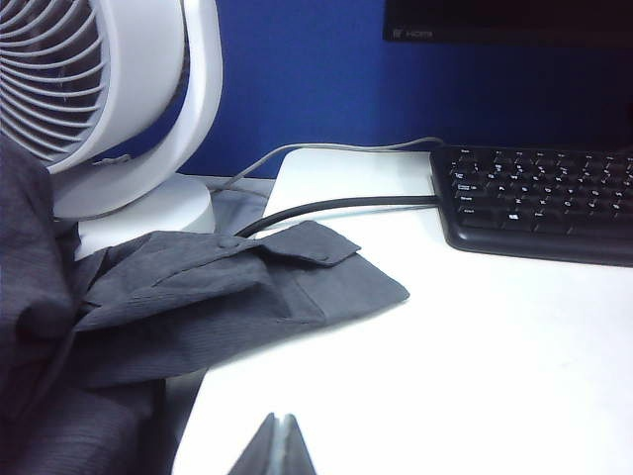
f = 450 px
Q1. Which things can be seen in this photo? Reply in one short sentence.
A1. There is a white fan, dark grey fabric, a black keyboard, cables, part of a monitor and a white table in front of a blue wall.

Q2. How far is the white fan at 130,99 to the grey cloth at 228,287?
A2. 5.5 inches.

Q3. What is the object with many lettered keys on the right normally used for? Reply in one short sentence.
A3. It is normally used for typing text and commands into a computer.

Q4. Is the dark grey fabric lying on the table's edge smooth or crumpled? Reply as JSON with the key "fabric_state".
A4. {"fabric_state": "crumpled"}

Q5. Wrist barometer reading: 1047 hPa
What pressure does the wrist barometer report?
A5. 1047 hPa

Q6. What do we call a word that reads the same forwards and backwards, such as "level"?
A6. A palindrome

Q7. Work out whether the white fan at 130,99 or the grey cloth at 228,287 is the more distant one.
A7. The white fan.

